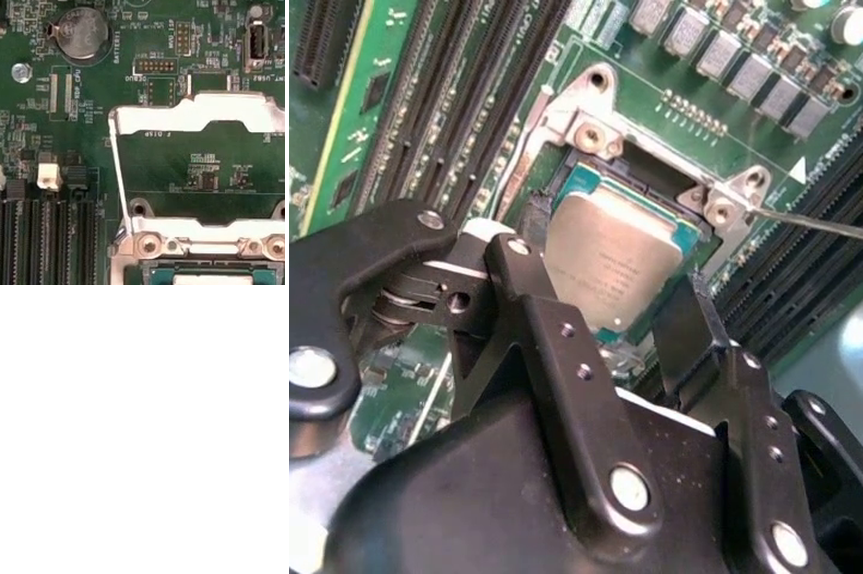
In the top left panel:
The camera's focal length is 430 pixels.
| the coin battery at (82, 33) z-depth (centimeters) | 16.2 |
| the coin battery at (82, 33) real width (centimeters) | 2.1 |
